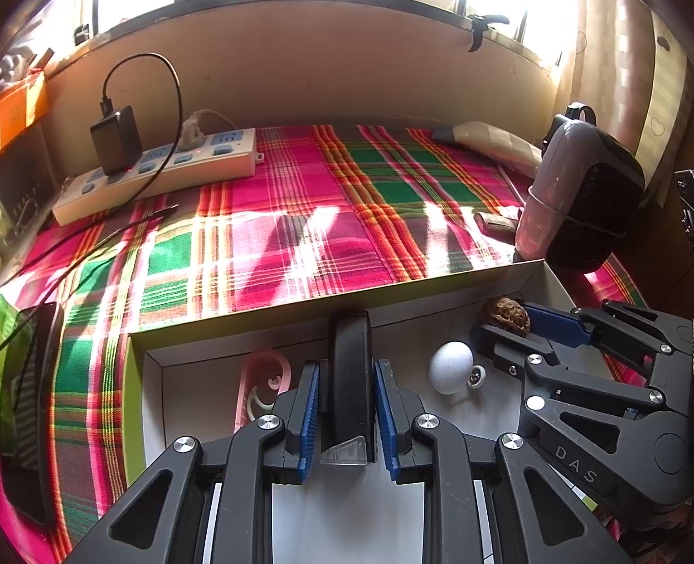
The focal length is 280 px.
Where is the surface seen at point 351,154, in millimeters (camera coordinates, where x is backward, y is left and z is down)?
(-292, -5, -144)

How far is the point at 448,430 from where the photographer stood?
71 millimetres

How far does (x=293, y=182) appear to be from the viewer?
242mm

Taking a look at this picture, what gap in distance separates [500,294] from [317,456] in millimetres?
152

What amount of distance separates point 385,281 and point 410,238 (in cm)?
5.1

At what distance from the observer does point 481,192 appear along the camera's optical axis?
27.6 cm

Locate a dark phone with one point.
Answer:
[33,406]

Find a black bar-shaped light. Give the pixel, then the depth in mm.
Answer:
(351, 374), 105 mm

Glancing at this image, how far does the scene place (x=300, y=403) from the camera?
0.284 ft

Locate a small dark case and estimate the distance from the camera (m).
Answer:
[496,223], 0.224 m

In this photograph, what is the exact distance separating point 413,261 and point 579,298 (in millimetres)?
170

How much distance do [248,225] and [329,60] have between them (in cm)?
29.8

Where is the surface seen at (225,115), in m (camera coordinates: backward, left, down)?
(-0.324, 0.173, -0.243)

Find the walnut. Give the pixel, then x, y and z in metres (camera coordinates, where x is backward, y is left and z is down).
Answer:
[505,312], at (-0.138, -0.089, 0.016)

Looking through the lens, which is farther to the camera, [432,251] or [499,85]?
[499,85]

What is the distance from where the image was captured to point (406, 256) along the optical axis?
0.19m

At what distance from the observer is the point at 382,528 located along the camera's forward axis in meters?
0.09

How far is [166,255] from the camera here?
171 mm

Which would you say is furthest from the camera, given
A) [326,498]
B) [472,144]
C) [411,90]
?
[411,90]

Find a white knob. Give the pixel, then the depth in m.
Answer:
[451, 367], 0.120 m

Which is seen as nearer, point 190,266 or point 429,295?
point 429,295

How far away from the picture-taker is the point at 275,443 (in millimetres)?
71

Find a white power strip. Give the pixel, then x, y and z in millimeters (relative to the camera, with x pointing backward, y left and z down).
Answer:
(165, 177), at (-212, 172, -102)
